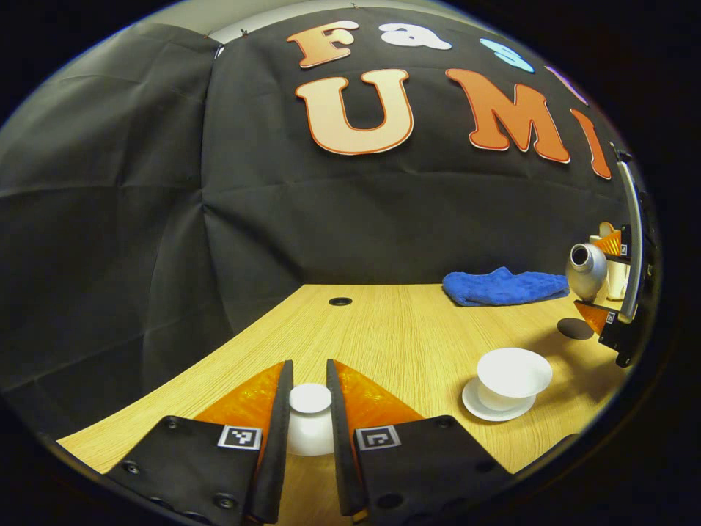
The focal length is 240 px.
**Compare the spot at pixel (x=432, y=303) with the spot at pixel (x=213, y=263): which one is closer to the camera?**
Should be the spot at pixel (x=432, y=303).

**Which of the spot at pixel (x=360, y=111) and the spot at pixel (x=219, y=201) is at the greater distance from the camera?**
My answer is the spot at pixel (x=219, y=201).

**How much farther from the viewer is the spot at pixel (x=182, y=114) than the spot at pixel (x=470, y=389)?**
22.4 cm more distance.

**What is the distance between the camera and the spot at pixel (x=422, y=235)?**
Around 59.4 cm.

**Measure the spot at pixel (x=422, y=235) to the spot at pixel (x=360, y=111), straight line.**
Best guess: 41.3 cm.

